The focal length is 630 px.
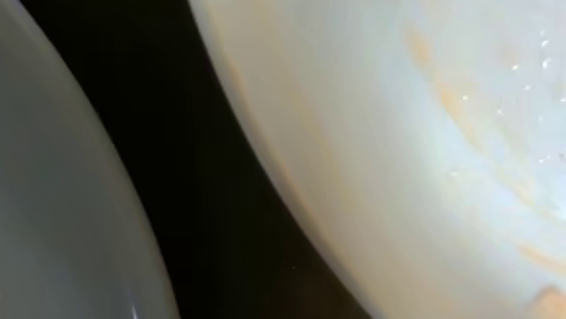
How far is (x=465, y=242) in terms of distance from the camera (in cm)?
7.9

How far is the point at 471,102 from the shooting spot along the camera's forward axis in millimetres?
78

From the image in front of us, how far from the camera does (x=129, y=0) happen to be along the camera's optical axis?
90 mm

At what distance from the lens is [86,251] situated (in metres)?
0.094

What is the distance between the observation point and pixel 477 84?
78 mm

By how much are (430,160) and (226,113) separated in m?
0.030

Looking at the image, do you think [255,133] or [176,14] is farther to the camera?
[176,14]

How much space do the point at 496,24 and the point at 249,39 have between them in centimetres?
3.0

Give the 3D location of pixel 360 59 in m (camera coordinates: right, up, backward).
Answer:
(0.008, 0.011, -0.073)

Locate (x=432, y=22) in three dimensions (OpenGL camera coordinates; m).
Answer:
(0.017, 0.015, -0.075)

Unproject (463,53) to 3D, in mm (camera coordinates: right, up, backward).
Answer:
(20, 12, -77)

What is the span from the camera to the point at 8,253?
0.314 ft

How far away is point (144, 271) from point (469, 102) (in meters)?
0.051

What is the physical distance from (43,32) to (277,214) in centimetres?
4.4

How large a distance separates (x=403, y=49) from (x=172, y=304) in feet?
0.166

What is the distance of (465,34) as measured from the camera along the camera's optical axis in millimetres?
77

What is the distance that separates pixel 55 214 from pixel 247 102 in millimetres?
44

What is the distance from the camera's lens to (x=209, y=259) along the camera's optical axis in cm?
9.7

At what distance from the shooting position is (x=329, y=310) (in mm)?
97
